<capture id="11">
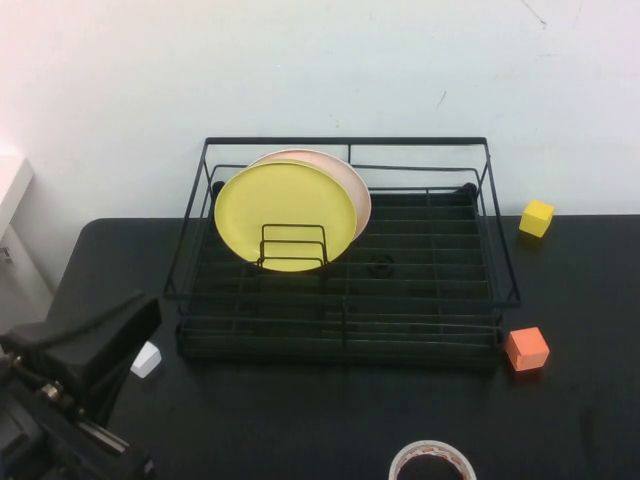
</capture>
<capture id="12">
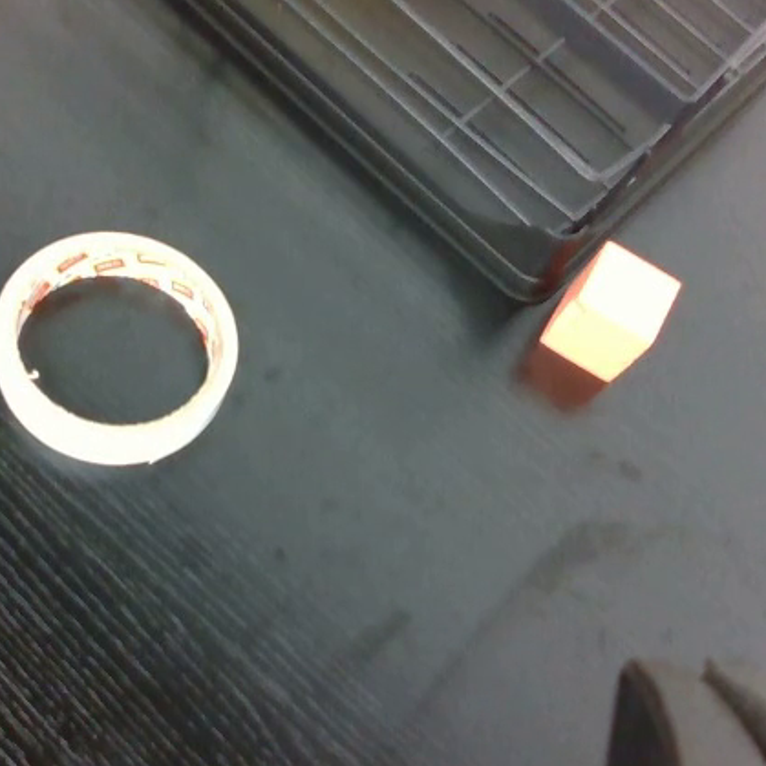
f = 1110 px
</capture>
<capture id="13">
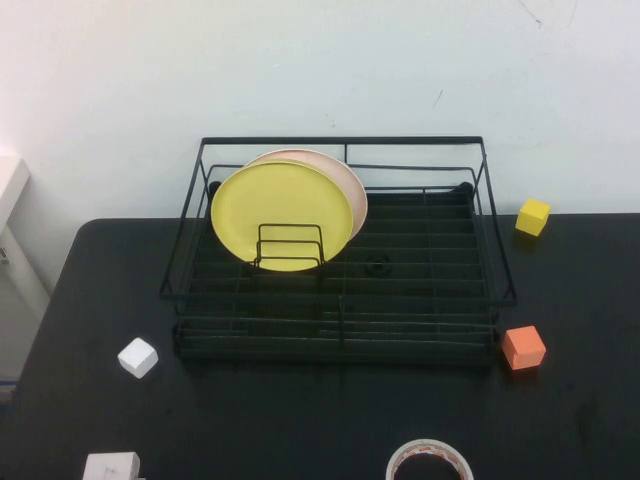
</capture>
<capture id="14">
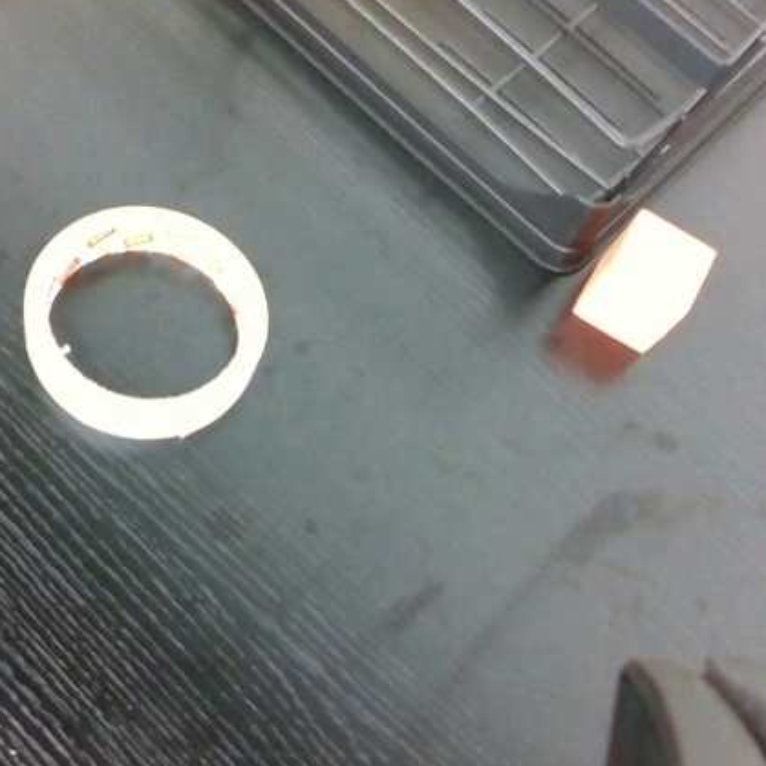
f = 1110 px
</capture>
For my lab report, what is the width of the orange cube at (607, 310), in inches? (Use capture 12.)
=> 1.6 inches
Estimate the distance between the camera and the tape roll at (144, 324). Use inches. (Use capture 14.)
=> 17.5 inches
